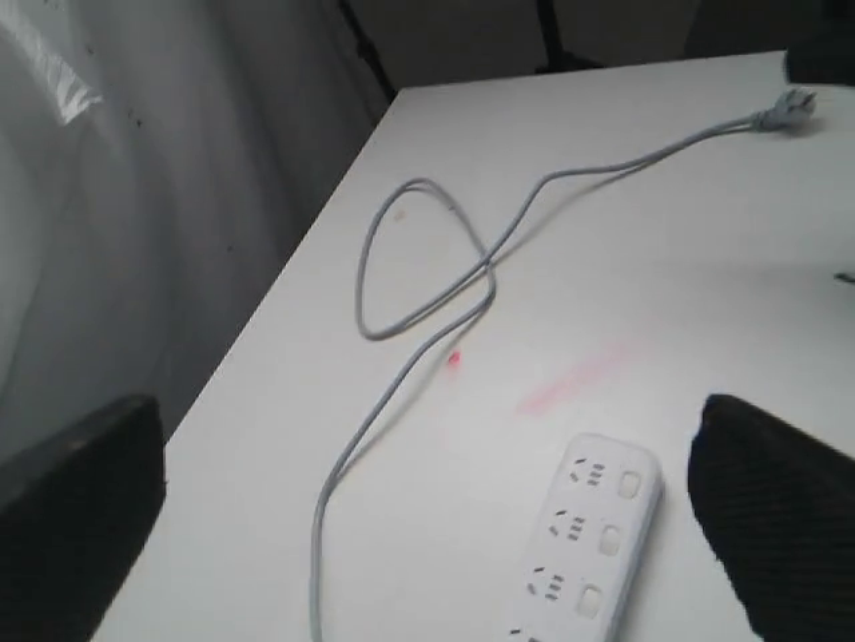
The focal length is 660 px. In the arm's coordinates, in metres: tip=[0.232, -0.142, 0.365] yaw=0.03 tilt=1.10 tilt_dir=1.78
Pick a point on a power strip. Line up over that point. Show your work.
Power strip: at (580, 561)
Spot straight below the gripper: below the picture
Offset right in the picture ~ -0.019 m
Offset up in the picture ~ 0.105 m
Picture right, in the arm's axes = (cos(yaw), sin(yaw)) = (cos(0.03), sin(0.03)) = (1.000, 0.030)
Picture up, in the arm's axes = (-sin(yaw), cos(yaw)) = (-0.030, 1.000)
Move = offset right * picture right + offset up * picture up = -0.019 * (1.000, 0.030) + 0.105 * (-0.030, 1.000) = (-0.022, 0.104) m
New position = tip + move = (0.232, -0.142) + (-0.022, 0.104) = (0.210, -0.038) m
Length of the move = sqrt((-0.022)**2 + 0.104**2) = 0.106 m
Lined up before the move (within 0.02 m)? 0.106 >= 0.02, so no
